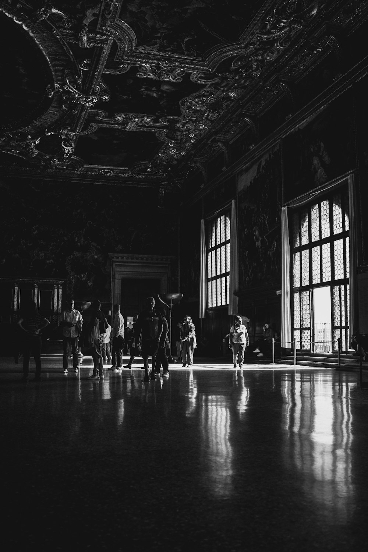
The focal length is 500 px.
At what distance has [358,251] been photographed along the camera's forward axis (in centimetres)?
1259

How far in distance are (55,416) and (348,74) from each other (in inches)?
463

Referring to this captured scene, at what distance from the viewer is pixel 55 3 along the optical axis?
41.5 feet

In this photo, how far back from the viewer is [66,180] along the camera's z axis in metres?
26.1

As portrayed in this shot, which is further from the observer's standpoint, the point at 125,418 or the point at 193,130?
the point at 193,130

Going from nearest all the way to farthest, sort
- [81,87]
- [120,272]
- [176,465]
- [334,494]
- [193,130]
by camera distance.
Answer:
1. [334,494]
2. [176,465]
3. [81,87]
4. [193,130]
5. [120,272]

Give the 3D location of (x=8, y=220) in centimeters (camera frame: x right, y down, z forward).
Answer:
(-888, -279, 2508)

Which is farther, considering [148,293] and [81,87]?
[148,293]

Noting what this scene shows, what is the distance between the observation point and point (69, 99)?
18203mm

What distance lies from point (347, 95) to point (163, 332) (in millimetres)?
8175

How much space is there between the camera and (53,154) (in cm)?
2361

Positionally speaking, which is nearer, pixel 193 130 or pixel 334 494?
pixel 334 494

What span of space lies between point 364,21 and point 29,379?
11.8 metres

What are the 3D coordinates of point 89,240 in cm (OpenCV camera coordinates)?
(-499, -188, 2619)

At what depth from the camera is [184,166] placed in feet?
81.9

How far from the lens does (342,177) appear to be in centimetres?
1340

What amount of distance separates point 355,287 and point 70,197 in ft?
57.8

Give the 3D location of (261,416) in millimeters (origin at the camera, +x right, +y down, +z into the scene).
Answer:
(871, 1575, 5570)

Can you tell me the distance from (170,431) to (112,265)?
22243 mm

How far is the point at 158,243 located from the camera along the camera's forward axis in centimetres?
2739

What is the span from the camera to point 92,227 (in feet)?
86.2

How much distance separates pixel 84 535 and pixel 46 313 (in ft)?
78.7

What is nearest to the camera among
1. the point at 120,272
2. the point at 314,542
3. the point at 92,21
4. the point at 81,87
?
the point at 314,542
